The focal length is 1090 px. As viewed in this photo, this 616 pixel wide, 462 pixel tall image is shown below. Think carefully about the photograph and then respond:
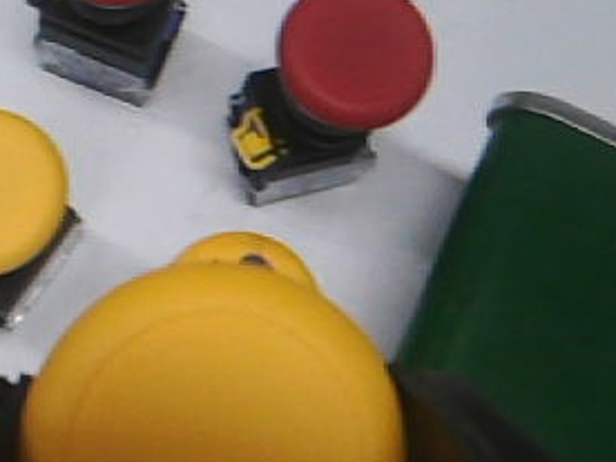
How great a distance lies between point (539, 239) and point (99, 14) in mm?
120

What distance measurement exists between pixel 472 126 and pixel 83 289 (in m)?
0.13

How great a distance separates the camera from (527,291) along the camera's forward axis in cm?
25.7

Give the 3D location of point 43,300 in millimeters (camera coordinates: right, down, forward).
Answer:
(-75, 20, 305)

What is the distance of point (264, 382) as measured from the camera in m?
0.11

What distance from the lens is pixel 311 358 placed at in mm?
110

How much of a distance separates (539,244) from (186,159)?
110 mm

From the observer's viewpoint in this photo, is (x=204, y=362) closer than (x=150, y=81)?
Yes

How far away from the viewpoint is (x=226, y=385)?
0.11 m

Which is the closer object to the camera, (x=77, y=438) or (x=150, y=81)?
(x=77, y=438)

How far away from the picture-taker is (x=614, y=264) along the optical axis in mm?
262

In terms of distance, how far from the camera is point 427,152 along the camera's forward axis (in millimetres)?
334

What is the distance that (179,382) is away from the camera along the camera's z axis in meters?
0.11

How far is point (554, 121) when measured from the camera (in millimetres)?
267

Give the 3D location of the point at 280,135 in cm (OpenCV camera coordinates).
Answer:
(-0.7, -2.5, 28.6)

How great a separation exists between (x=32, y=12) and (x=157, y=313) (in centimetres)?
23.7

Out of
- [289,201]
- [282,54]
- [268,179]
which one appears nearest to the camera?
[282,54]

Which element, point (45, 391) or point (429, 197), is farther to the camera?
point (429, 197)

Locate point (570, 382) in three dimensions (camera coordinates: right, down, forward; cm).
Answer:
(5.8, 3.4, 25.4)

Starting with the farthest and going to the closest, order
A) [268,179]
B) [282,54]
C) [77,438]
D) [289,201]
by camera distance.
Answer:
[289,201], [268,179], [282,54], [77,438]

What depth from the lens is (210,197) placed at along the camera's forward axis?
31.9cm

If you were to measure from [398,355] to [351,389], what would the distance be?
0.479ft

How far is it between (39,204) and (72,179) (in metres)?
0.08
